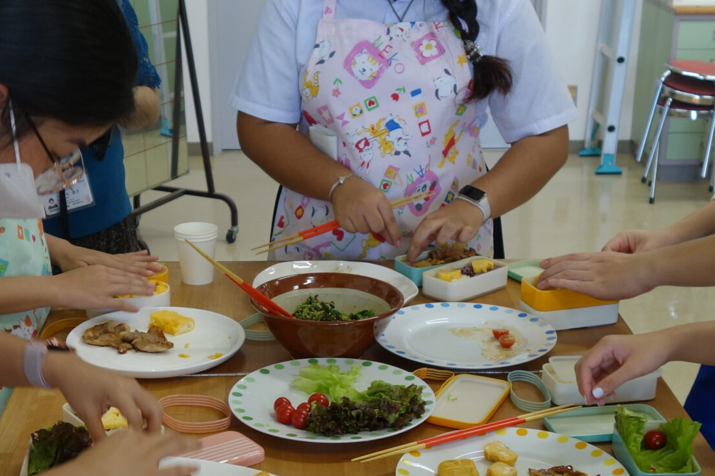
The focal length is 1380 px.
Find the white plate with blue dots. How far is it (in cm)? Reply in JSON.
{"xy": [466, 336], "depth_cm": 170.0}
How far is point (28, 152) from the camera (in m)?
1.12
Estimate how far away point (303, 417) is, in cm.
146.7
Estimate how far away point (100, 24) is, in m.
1.09
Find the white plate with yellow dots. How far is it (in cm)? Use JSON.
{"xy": [529, 457], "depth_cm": 141.0}
